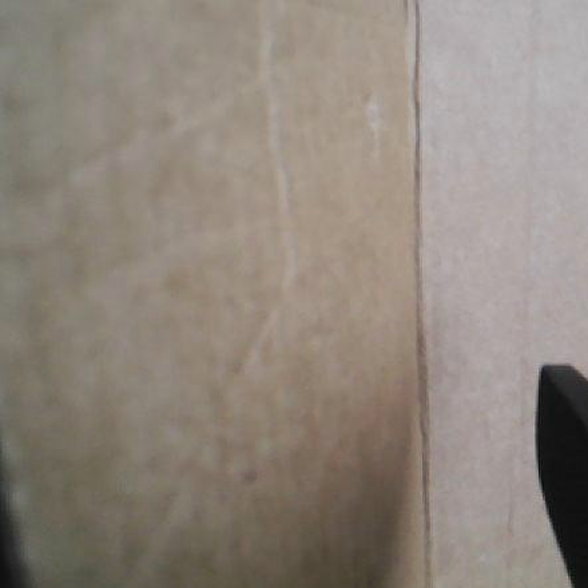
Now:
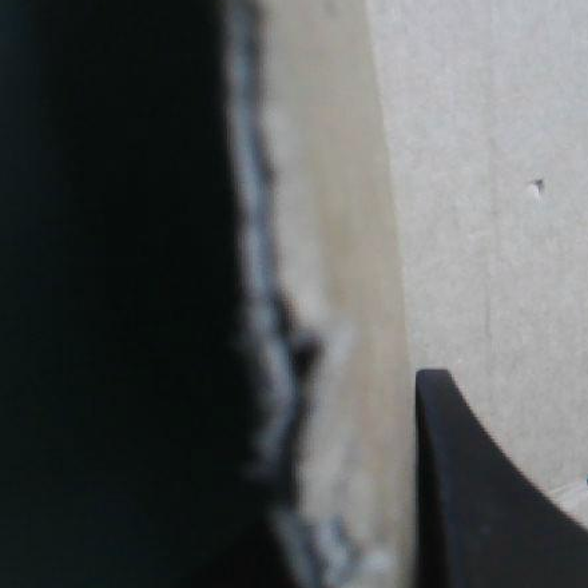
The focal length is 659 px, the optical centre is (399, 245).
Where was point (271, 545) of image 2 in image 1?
on the gripper
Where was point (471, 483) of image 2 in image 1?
on the gripper
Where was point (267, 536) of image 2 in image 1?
on the gripper
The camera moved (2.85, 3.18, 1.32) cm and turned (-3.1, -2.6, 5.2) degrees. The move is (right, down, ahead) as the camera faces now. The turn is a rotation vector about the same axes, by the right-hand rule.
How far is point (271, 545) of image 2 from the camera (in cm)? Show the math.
Same point in image 1: it moves with the camera, so can't triangulate
Depth ≈ 6.8 cm
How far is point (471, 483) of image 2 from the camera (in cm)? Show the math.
Same point in image 1: it moves with the camera, so can't triangulate
Depth ≈ 8.0 cm
